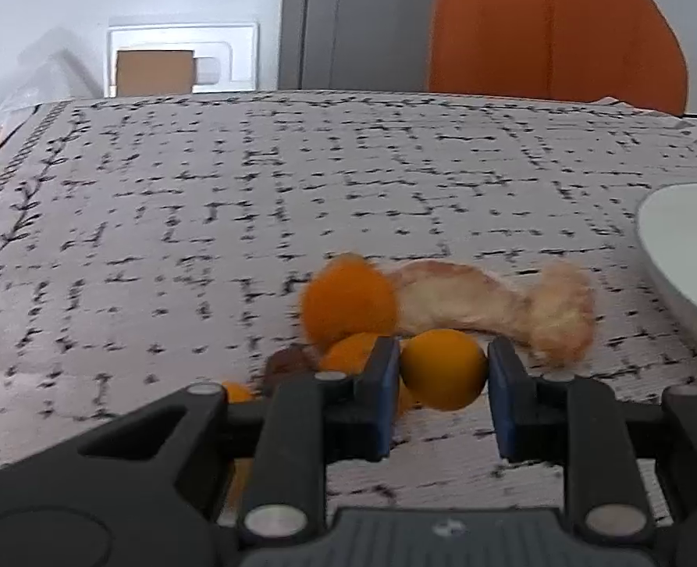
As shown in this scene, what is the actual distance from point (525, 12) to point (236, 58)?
42.12 inches

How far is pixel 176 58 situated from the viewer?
1555mm

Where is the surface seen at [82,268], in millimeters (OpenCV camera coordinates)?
(-143, -5, 288)

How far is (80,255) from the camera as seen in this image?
298mm

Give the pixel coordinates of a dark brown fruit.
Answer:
(289, 365)

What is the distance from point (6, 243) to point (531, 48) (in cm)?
75.0

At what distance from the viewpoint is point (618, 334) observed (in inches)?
10.79

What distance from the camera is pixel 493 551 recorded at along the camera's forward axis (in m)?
0.06

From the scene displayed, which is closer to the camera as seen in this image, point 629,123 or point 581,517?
point 581,517

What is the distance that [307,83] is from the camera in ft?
5.60

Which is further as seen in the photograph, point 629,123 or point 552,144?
point 629,123

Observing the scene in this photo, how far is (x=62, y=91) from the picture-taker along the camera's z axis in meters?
1.37

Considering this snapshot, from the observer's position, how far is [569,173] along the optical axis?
416mm

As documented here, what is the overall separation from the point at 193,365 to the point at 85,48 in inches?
65.11

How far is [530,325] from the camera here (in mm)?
245

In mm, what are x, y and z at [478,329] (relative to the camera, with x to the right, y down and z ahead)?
(61, 22, 272)

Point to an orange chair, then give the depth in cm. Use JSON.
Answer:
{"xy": [555, 28], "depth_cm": 79.8}

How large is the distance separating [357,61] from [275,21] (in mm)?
287

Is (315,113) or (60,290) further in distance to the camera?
(315,113)
